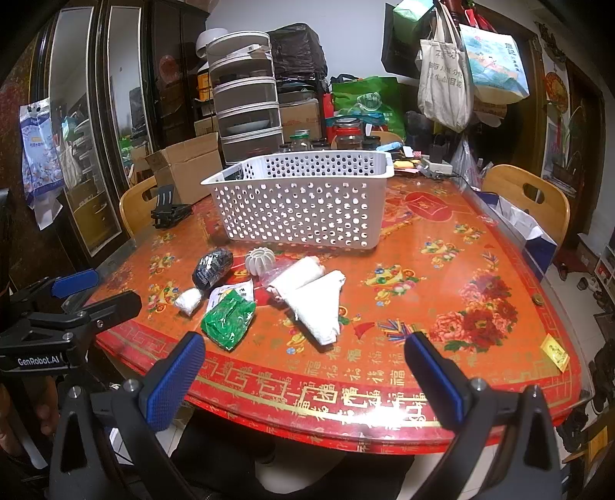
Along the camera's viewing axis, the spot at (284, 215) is 341 millimeters out.
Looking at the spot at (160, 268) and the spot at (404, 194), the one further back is the spot at (404, 194).
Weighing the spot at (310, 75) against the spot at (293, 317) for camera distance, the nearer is the spot at (293, 317).
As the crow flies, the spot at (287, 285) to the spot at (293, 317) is 38 millimeters.
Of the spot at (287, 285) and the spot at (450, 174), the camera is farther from the spot at (450, 174).
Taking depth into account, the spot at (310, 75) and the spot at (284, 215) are 1064 millimeters apart.
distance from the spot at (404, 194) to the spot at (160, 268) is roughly 576 millimeters
